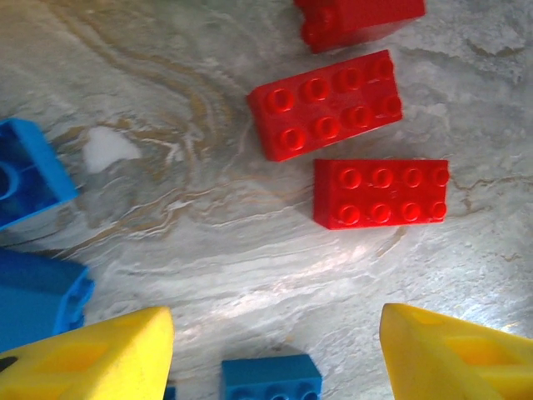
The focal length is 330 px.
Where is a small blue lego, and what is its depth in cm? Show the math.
Location: (271, 379)
Edges: (221, 377), (321, 377)
Span in pixels = 321 − 221 = 100 px
Real span ≈ 4.9 cm
Distance = focal length × real span ÷ span in pixels = 330 × 4.9 ÷ 100 = 16.2 cm
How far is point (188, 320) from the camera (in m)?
0.157
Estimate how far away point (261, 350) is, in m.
0.170
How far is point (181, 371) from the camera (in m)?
0.160
